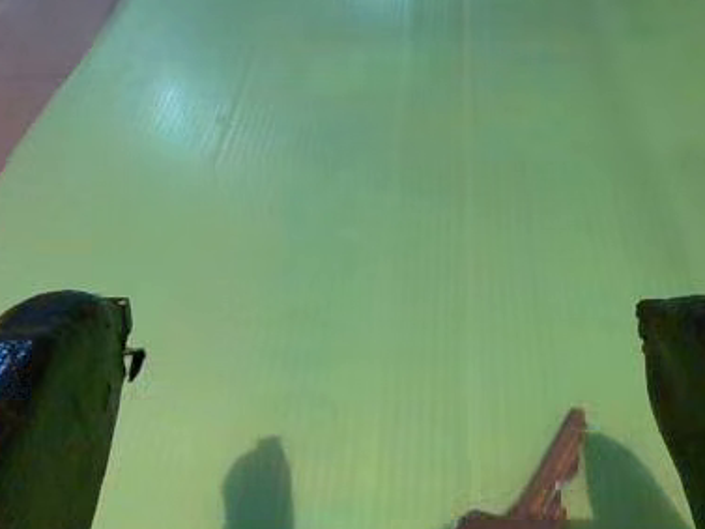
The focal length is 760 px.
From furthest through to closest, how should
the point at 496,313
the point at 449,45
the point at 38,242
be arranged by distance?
the point at 449,45, the point at 38,242, the point at 496,313

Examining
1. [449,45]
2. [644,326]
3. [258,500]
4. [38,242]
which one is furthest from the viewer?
[449,45]

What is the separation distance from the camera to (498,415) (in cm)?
17.9

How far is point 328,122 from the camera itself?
27.1 centimetres

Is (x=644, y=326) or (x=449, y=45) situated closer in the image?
(x=644, y=326)

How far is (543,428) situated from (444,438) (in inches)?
0.90

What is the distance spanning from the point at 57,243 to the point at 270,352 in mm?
89

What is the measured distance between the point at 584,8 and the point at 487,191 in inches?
5.02

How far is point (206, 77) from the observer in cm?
30.3

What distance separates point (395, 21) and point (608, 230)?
14.8 centimetres

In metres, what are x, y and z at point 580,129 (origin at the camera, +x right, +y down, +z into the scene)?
(0.077, -0.045, 0.255)

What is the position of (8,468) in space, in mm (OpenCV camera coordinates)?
(-30, 18, 65)

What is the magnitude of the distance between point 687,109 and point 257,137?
14.9 cm

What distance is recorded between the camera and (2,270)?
233mm

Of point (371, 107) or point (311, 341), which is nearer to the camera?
point (311, 341)

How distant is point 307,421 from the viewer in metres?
0.183

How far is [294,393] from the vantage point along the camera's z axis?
189 mm

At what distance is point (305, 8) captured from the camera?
1.102ft

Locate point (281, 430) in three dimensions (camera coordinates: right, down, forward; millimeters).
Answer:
(-17, 40, 181)

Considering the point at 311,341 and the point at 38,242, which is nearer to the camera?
the point at 311,341

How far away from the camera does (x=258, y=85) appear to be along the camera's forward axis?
294mm

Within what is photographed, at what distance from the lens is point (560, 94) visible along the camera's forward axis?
10.66 inches

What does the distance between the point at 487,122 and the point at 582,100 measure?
0.118 feet
